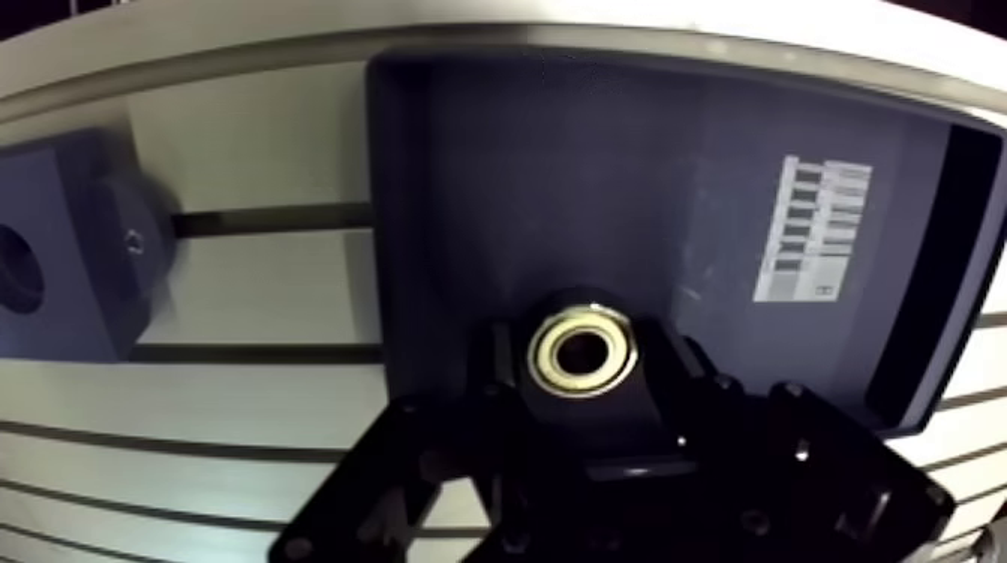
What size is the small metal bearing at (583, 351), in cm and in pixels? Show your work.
Real span ≈ 3.4 cm
Opposite edges: (528, 351), (637, 351)
Apparent span = 637 - 528 = 109 px
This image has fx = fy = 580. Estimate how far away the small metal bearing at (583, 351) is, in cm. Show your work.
Distance from the camera = focal length × real span / apparent span = 580 × 3.4 / 109 = 18.1 cm
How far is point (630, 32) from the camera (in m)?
0.142
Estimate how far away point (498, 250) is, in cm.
16.6
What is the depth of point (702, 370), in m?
0.143
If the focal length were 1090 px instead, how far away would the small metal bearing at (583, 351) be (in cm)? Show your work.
Distance from the camera = focal length × real span / apparent span = 1090 × 3.4 / 109 = 34.0 cm
